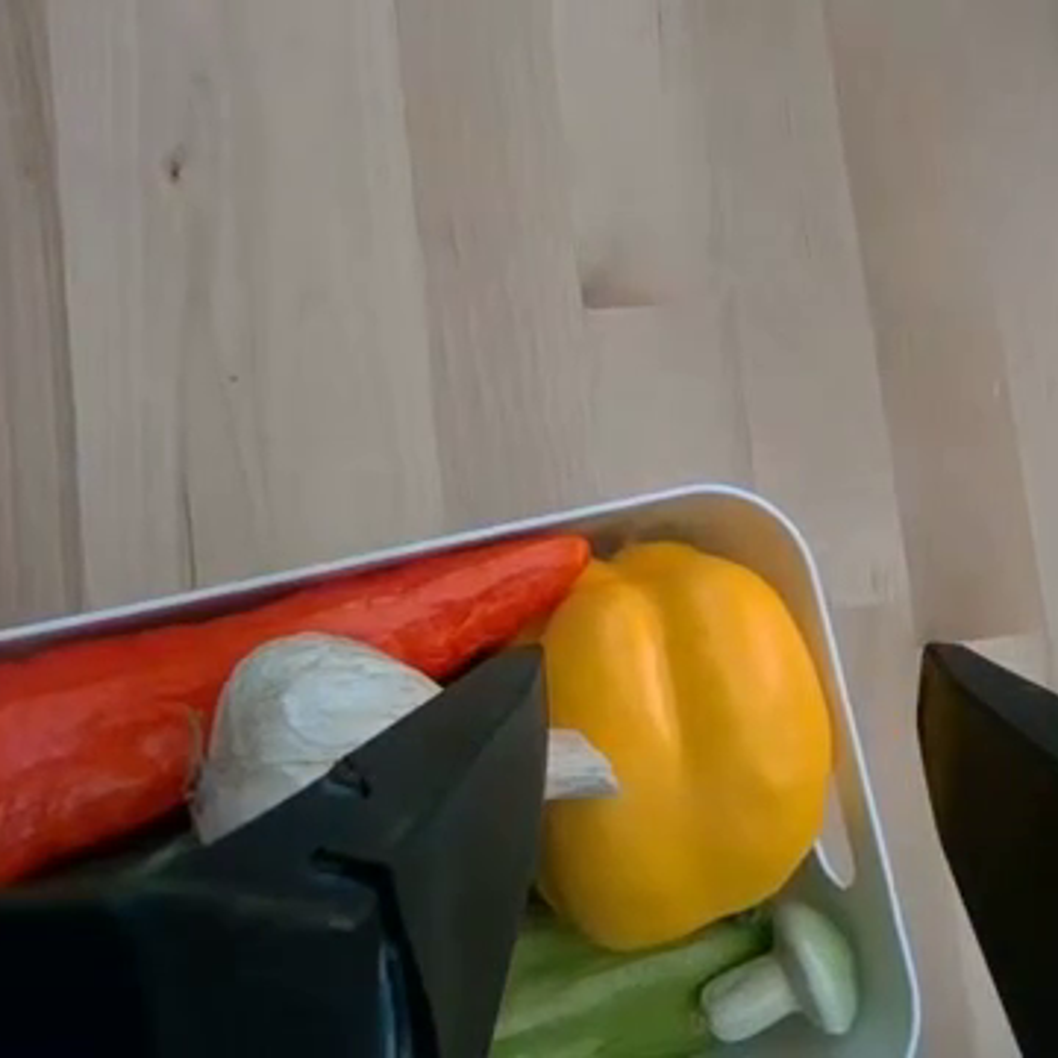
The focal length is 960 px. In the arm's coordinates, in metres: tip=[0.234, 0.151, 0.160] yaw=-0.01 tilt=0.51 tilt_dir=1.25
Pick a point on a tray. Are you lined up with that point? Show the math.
Tray: at (862, 824)
Where the gripper would land: (640, 674)
Error right in the image ≈ 0.054 m
Error up in the image ≈ -0.033 m
Image right, in the arm's axes = (cos(yaw), sin(yaw)) = (cos(-0.01), sin(-0.01)) = (1.000, -0.010)
Image up, in the arm's axes = (-sin(yaw), cos(yaw)) = (0.010, 1.000)
Move = error right * image right + error up * image up = 0.054 * (1.000, -0.010) + (-0.033) * (0.010, 1.000) = (0.054, -0.034) m
New position = tip + move = (0.234, 0.151) + (0.054, -0.034) = (0.288, 0.117) m
Length of the move = sqrt(0.054^2 + (-0.034)^2) = 0.064 m
Lined up (within 0.02 m)? 0.064 >= 0.02, so no
